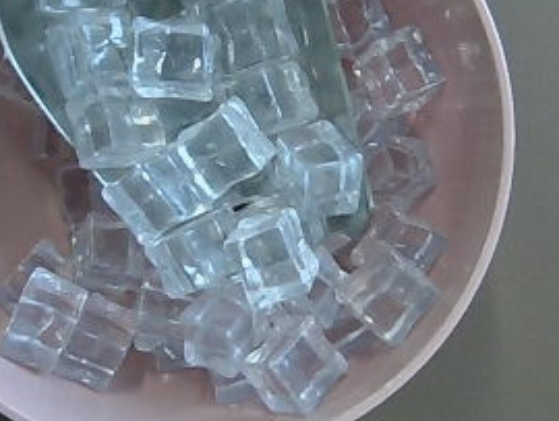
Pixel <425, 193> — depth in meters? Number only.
0.34
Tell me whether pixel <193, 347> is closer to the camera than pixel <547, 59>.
yes
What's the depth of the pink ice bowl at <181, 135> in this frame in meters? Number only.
0.30
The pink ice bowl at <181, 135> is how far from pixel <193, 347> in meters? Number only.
0.07
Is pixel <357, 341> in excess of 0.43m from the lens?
no
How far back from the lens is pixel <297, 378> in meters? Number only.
0.30
